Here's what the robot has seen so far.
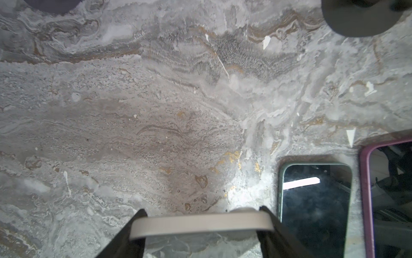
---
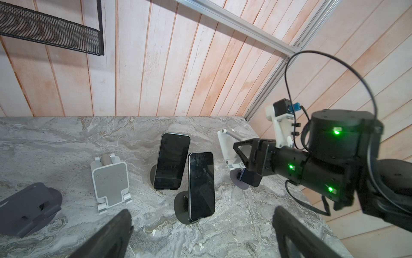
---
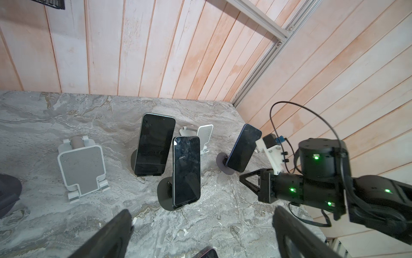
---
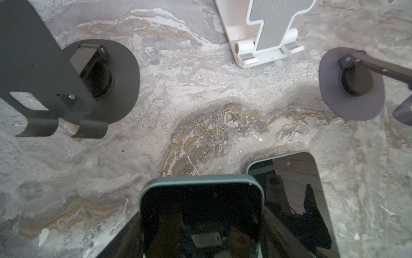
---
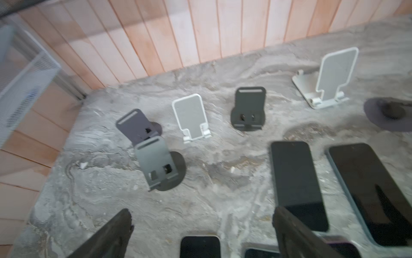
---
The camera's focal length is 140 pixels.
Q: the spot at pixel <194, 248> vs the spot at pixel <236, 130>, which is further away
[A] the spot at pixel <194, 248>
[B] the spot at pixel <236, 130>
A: B
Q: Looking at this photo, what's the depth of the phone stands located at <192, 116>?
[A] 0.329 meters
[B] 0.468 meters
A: A
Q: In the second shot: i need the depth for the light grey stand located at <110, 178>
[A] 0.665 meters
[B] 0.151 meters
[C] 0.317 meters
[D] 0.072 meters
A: C
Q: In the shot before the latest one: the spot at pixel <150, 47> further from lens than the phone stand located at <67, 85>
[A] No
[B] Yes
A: B
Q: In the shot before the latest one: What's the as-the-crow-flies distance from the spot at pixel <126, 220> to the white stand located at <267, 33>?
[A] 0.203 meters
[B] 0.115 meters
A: A
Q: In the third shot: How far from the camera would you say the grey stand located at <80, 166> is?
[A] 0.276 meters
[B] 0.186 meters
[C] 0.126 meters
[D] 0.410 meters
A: A
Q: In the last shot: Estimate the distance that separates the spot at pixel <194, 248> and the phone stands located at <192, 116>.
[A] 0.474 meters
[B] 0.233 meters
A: B
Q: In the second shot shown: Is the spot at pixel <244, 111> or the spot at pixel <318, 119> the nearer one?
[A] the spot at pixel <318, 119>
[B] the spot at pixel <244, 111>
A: A
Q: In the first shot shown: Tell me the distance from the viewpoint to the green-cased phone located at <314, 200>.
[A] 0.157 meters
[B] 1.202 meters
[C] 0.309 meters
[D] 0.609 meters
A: A
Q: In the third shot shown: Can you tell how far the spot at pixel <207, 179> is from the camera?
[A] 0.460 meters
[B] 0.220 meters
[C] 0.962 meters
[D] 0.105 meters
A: A
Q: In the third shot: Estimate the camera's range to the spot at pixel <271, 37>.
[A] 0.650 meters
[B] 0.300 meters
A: A
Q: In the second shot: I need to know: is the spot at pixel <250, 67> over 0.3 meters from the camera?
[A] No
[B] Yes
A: B
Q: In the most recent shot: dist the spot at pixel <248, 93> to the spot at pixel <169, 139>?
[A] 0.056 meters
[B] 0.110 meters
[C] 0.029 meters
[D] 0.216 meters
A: D
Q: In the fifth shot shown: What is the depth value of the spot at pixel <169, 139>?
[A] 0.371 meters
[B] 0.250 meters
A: A
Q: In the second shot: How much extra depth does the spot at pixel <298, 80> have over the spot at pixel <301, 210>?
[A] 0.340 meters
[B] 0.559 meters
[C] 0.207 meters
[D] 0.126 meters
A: D
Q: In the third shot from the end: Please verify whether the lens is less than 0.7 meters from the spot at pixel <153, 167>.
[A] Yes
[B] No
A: A
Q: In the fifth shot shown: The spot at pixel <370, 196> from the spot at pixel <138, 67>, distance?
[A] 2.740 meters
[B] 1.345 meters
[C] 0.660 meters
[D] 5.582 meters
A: C
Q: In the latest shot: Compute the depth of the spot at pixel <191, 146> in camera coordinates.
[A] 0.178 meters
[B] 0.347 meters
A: B
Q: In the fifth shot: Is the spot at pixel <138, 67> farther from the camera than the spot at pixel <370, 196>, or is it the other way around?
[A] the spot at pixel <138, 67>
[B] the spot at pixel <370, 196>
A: A
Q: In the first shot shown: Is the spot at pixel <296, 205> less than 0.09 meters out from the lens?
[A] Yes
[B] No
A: B
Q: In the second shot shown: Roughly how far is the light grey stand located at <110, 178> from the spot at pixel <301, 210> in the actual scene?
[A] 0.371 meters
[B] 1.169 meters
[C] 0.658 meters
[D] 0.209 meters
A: C
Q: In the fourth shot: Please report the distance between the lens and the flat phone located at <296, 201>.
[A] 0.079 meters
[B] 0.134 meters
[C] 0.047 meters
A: B
